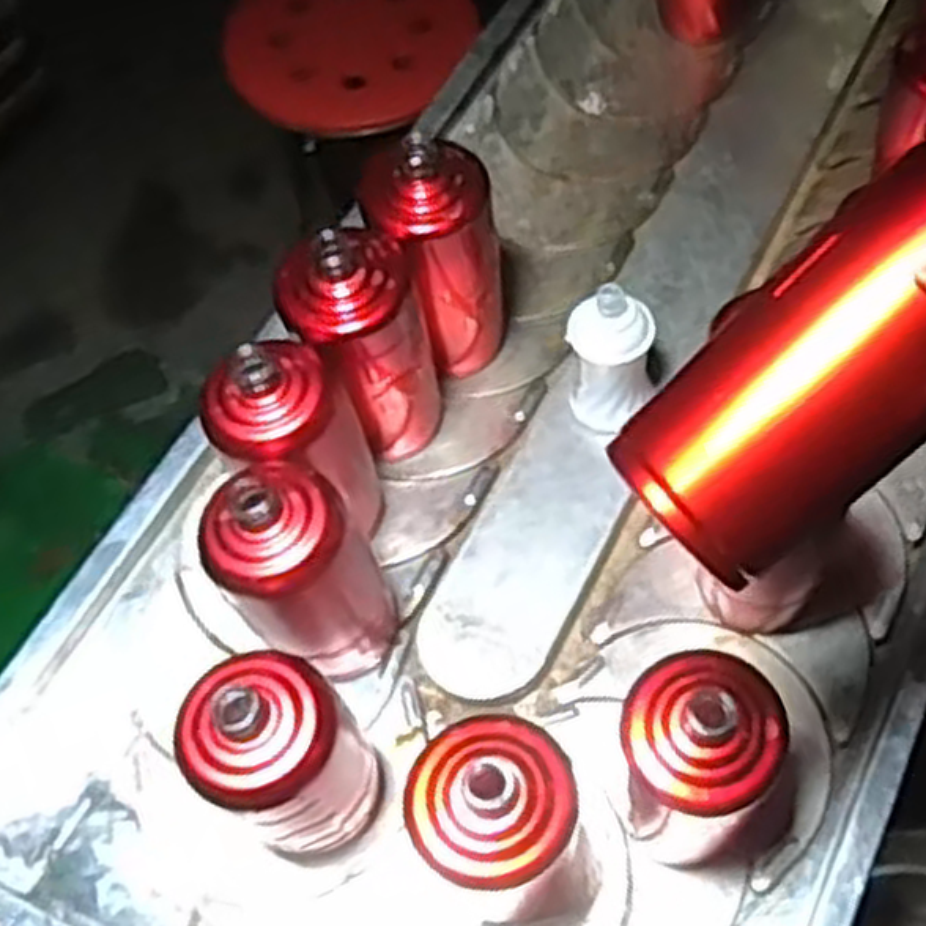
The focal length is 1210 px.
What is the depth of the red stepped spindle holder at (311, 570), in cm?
70.3
